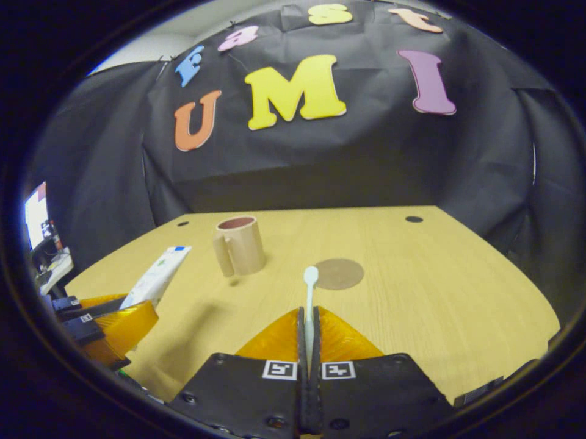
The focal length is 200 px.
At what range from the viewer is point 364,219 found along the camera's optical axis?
0.56 m

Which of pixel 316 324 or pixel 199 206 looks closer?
pixel 316 324

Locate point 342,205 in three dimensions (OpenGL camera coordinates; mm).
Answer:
(178, 59, -685)

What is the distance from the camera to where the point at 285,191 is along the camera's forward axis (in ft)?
2.39

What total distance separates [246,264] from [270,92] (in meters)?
0.68

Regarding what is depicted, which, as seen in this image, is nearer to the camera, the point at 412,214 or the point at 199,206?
the point at 412,214

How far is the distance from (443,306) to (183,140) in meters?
1.15

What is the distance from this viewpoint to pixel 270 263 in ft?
1.28

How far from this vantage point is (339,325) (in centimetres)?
10.7

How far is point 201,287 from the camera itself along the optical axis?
0.33 metres

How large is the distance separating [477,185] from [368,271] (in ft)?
1.81

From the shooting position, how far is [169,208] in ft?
3.27

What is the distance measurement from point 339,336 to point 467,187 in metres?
0.70

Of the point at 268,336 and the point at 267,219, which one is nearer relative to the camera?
the point at 268,336

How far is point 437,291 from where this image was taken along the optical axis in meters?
0.22

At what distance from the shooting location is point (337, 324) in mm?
110

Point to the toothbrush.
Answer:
(309, 305)

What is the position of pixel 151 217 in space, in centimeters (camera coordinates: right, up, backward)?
(-89.1, 1.8, -99.4)
